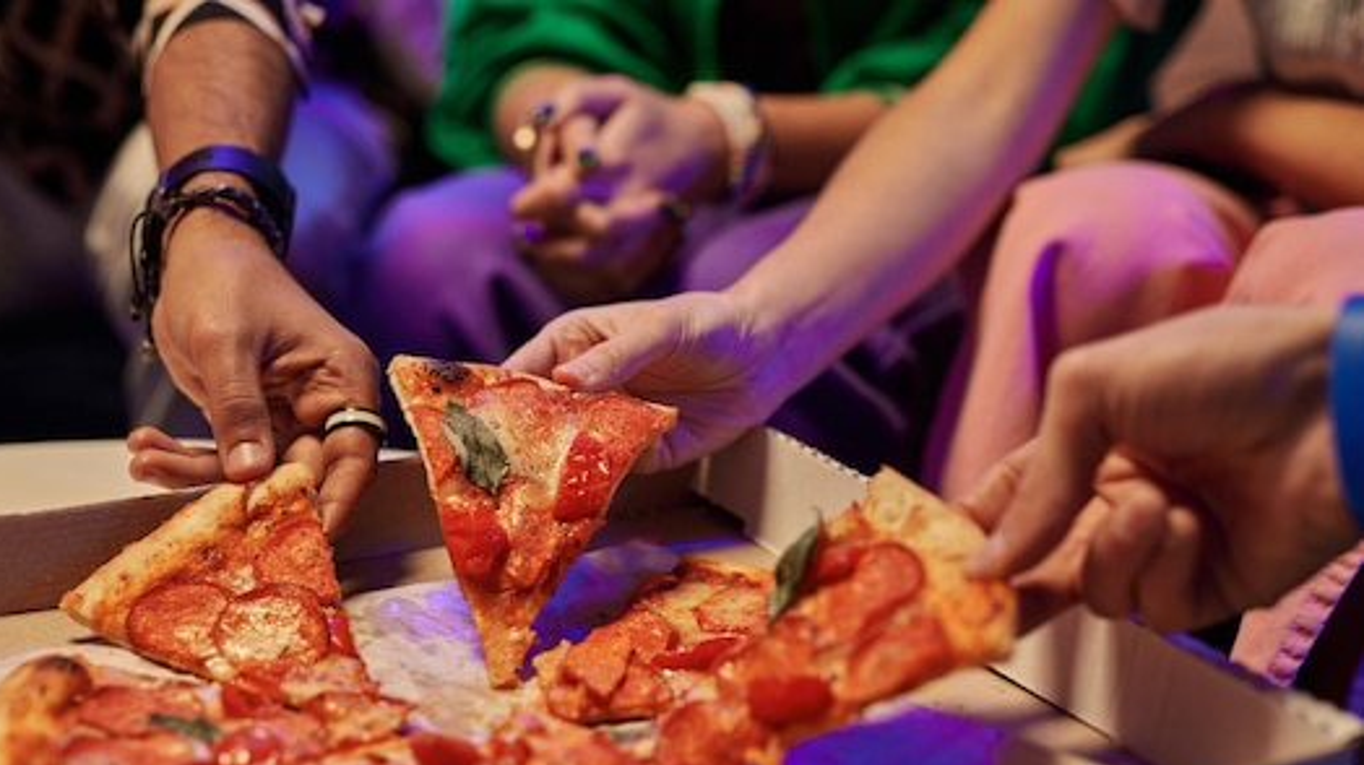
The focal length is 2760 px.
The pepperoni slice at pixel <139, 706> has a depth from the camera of 87.0 cm.
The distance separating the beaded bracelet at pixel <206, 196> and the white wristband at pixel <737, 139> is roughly 28.5 cm.
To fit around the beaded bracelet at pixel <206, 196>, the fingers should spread 7.0 cm.
